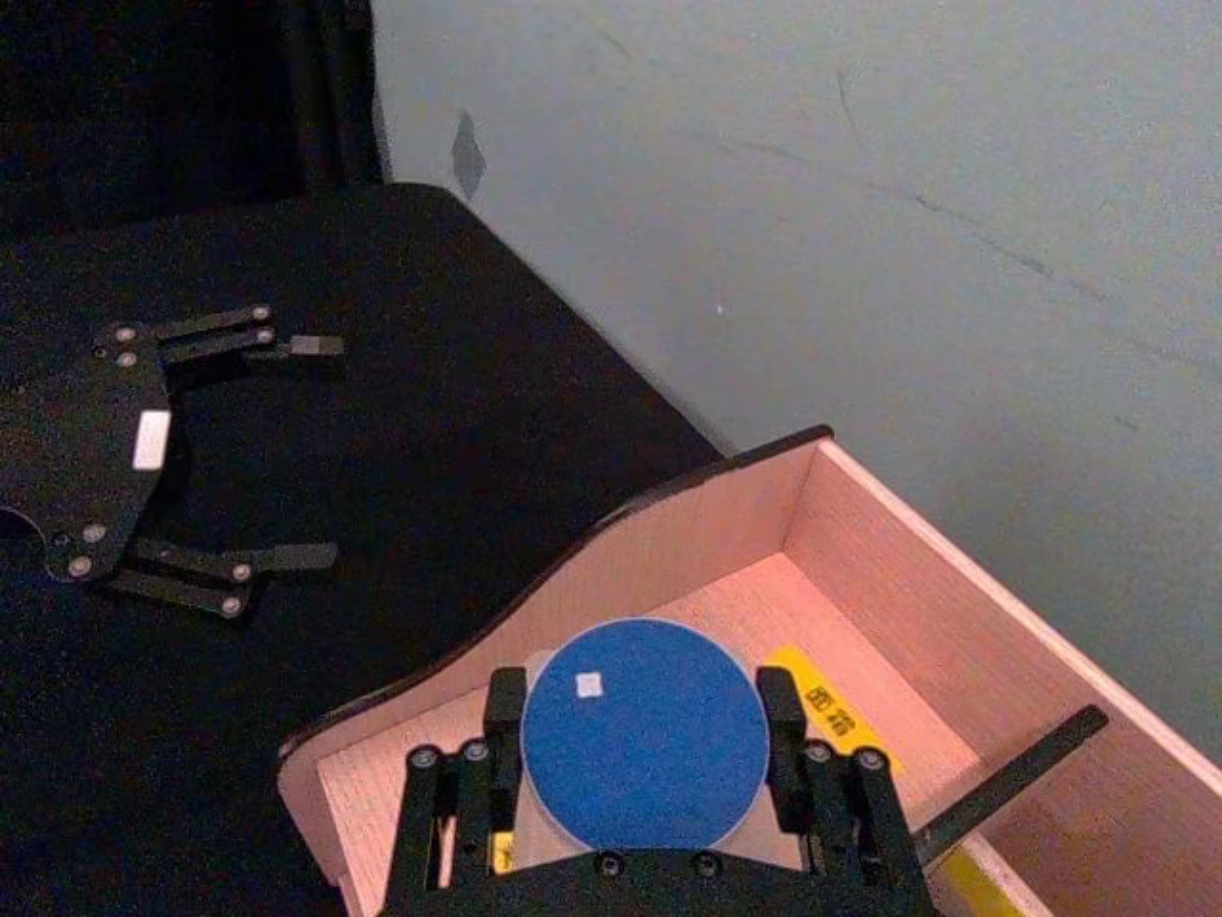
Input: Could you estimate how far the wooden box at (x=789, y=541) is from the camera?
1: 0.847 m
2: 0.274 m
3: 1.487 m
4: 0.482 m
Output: 2
